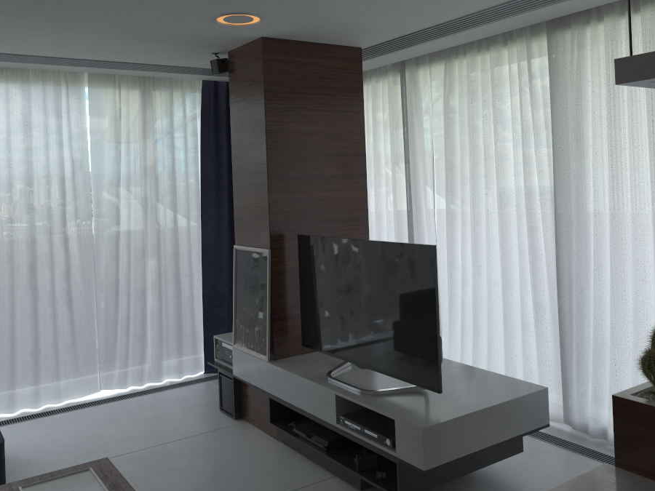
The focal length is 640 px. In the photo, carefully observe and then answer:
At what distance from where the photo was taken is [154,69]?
16.0ft

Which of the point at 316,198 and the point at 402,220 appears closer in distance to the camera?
the point at 316,198

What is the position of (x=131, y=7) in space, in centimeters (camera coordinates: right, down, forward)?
(-101, -123, 321)

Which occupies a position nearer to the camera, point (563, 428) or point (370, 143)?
point (563, 428)

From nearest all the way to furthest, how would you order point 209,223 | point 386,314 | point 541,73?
point 386,314 < point 541,73 < point 209,223

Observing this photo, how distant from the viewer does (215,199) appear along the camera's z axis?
565 centimetres

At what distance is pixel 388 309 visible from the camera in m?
3.38

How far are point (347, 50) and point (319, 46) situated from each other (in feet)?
0.77

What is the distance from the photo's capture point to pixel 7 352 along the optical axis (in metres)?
4.82

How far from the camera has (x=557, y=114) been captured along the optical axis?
12.9 ft

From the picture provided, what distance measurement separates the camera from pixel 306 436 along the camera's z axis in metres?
3.79

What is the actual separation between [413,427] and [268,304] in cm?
140

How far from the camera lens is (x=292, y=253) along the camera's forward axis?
4.17 metres

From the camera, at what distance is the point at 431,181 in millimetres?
4958

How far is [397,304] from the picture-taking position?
332 centimetres

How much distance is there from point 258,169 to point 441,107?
158 cm

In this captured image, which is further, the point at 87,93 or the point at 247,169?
the point at 87,93

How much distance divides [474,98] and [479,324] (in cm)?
162

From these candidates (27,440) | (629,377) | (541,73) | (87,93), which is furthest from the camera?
(87,93)

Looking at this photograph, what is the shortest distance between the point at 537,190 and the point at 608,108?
75 cm

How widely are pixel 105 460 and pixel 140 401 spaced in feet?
6.46

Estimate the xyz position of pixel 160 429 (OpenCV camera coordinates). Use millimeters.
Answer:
(-1122, 1227, 4458)

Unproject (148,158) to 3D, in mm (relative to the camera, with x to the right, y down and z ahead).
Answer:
(-1498, -723, 5316)
